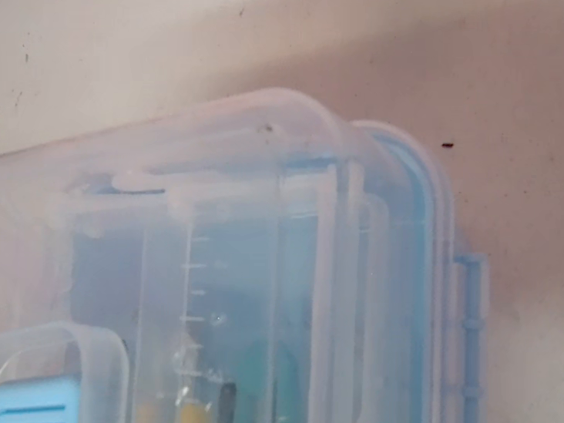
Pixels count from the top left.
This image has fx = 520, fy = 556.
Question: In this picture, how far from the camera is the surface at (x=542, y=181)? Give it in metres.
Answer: About 0.194 m.

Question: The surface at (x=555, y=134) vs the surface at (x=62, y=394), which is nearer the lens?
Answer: The surface at (x=62, y=394).

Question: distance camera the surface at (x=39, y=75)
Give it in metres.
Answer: About 0.378 m.

